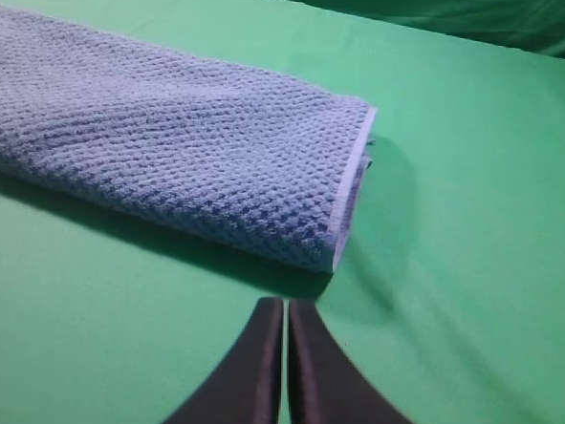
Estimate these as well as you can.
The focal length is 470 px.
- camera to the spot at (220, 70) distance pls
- approximately 400 mm
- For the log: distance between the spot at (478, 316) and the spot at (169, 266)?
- approximately 183 mm
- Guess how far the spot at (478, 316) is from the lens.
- approximately 279 mm
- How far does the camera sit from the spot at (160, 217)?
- approximately 289 mm
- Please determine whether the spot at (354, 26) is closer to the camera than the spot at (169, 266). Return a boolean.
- false
